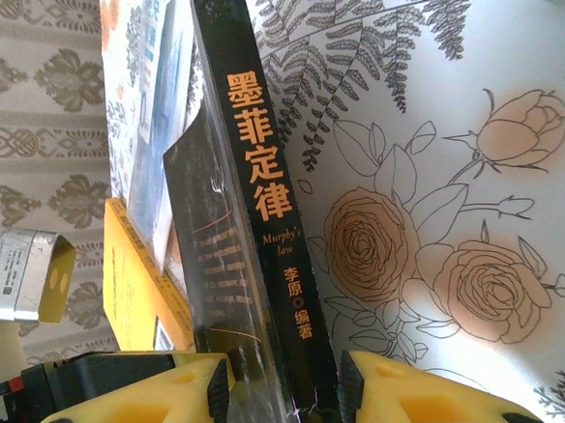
Q: What left-right shift would put the TCP in line with the yellow cover at (141, 297)?
A: left by 11.1 centimeters
Q: Estimate how much forward motion is left before the fingertips come level with the yellow cover at (141, 297).
A: 18.5 centimeters
